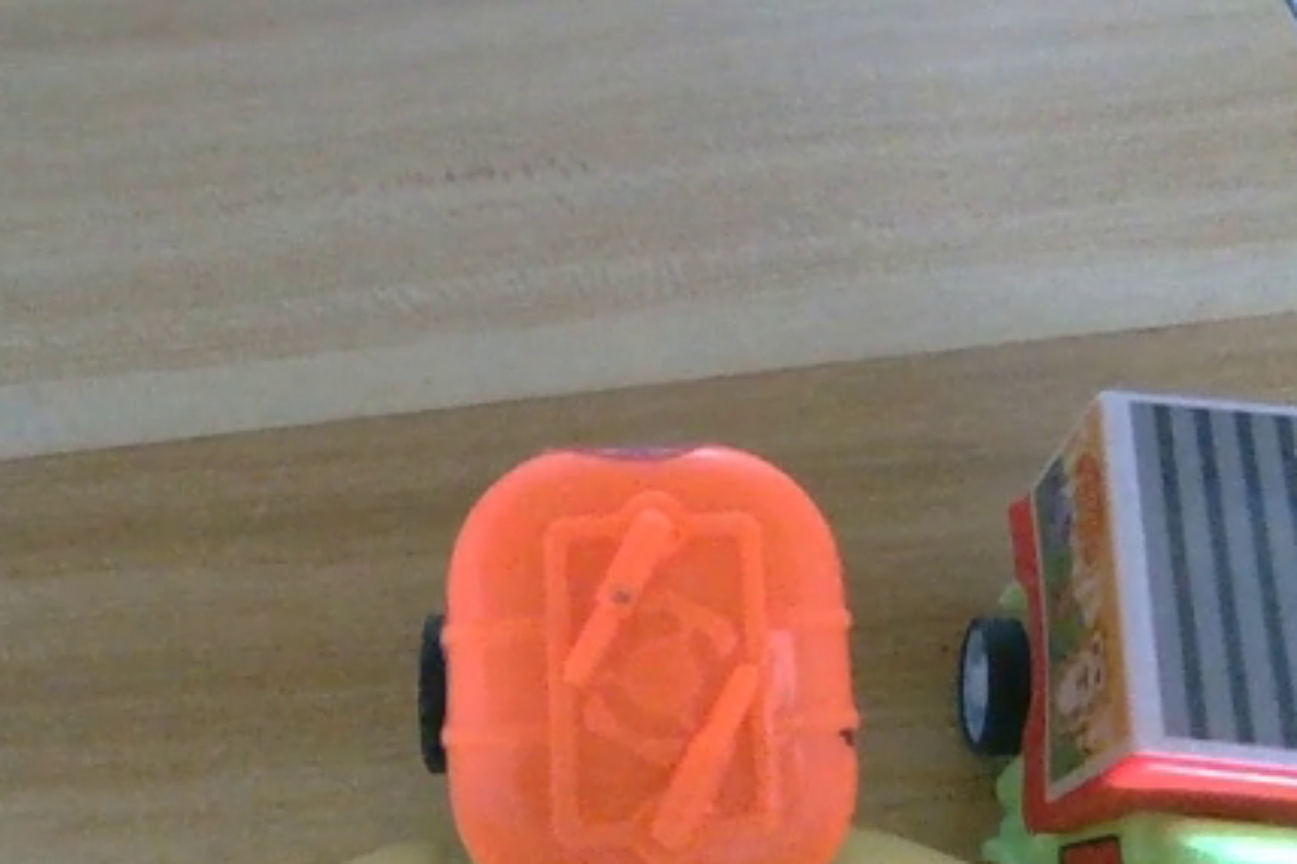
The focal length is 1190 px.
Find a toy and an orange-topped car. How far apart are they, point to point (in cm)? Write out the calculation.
Toy: pixel (1259, 704), depth ≈ 8.0 cm
Orange-topped car: pixel (637, 720), depth ≈ 7.0 cm
Offset in the image plane ≈ 4.2 cm
Depth offset = 8.0 − 7.0 = 1.0 cm
Total distance = √(offset in the image plane² + depth offset²) = √(4.2² + 1.0²) = 4.3 cm
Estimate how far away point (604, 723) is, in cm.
7.0
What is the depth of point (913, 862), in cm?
8.5
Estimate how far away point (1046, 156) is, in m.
0.151
